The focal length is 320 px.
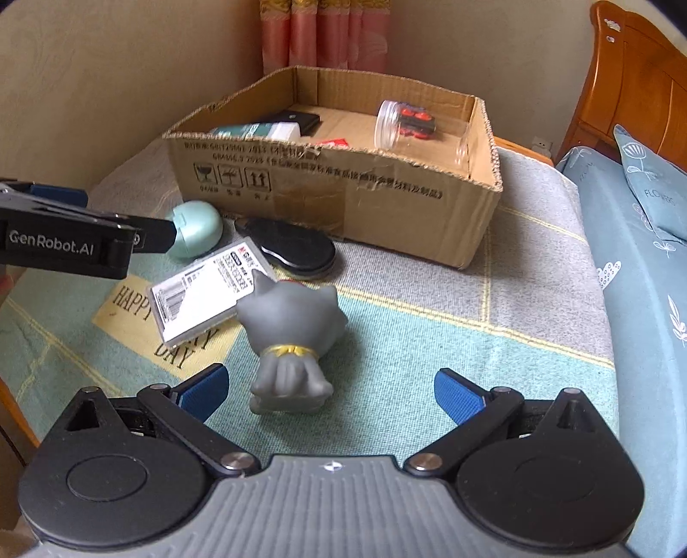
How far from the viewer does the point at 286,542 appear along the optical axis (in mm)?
36

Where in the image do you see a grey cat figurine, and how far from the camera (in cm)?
(287, 338), 15.3 cm

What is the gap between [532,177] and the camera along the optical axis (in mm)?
336

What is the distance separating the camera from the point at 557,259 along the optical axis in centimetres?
24.8

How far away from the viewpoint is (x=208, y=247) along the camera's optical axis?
9.01 inches

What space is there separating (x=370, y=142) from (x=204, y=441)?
33.8cm

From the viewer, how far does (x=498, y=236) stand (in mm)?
260

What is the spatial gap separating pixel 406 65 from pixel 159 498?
1317 millimetres

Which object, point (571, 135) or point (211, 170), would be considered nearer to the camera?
point (211, 170)

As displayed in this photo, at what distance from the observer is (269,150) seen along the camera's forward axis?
19.7 cm

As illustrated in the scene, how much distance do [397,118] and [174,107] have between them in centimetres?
36.8

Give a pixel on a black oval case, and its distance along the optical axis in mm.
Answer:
(292, 249), 224 mm

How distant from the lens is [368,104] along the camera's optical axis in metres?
0.37

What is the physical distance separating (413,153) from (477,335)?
0.680ft

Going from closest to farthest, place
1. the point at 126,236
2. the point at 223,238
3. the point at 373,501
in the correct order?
1. the point at 373,501
2. the point at 126,236
3. the point at 223,238

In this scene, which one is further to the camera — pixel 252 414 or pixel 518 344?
pixel 518 344

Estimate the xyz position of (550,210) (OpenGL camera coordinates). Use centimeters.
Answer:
(25.1, 9.6, -29.6)

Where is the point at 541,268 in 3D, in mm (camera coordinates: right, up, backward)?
(185, 23, -238)

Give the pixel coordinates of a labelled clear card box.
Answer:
(206, 295)

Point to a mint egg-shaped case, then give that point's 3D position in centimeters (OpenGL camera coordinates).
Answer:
(198, 229), at (-10.1, 4.9, -22.4)

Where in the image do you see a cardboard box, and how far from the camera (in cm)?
[343, 193], 20.8 cm

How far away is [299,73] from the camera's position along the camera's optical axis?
1.167 ft
